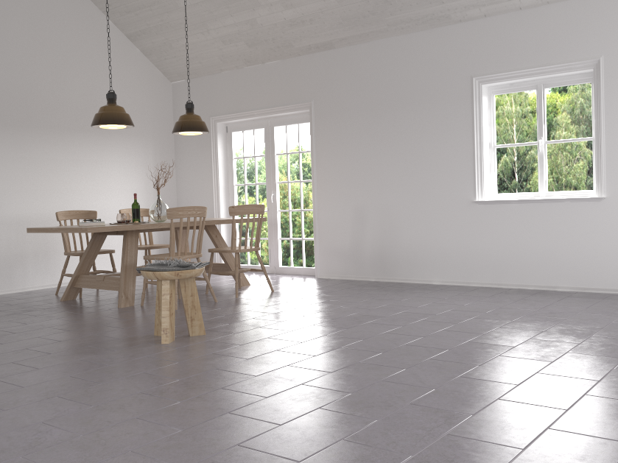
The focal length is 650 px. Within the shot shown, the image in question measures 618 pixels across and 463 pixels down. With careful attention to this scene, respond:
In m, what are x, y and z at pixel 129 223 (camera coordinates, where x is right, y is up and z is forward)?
(-1.75, 0.08, 6.43)

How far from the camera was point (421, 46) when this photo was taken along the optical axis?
674cm

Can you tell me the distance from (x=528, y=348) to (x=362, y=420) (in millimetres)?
1547

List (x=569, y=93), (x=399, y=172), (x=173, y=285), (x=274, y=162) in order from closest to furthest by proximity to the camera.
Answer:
1. (x=173, y=285)
2. (x=569, y=93)
3. (x=399, y=172)
4. (x=274, y=162)

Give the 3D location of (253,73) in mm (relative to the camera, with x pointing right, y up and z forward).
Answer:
(-691, 1987, 8212)

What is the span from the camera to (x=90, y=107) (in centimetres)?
819

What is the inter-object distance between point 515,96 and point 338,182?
218 centimetres

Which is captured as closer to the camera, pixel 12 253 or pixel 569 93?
pixel 569 93

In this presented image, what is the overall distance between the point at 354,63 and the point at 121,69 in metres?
3.21

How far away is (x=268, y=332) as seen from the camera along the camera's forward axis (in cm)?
458

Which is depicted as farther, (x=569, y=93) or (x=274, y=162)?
(x=274, y=162)

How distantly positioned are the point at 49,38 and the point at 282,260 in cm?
382

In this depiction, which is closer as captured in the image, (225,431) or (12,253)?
(225,431)

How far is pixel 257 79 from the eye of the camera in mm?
8180

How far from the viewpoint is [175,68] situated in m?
8.83

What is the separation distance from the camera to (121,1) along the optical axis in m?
7.99

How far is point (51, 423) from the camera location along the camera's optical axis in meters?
2.80

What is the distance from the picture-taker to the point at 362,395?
9.85 feet

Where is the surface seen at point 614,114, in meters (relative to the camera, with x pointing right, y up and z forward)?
(2.67, 1.02, 5.61)

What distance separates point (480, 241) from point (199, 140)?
4223 mm

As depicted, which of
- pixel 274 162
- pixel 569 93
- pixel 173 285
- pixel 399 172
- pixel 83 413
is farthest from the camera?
pixel 274 162

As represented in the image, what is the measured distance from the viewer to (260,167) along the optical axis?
8522 mm

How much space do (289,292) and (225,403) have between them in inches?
142
